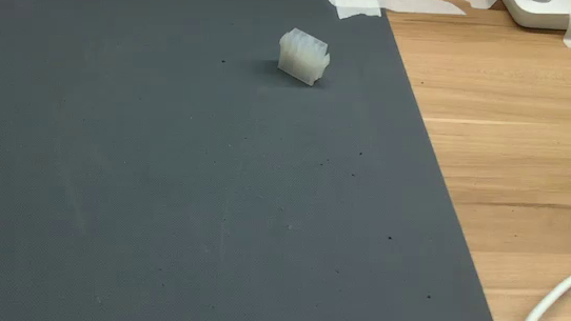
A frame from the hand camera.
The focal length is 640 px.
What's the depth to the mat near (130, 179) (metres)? 0.311 metres
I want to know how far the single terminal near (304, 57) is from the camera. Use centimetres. 36.4 centimetres
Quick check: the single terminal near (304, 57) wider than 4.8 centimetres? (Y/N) N
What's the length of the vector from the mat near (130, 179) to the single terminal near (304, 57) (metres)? 0.124 metres
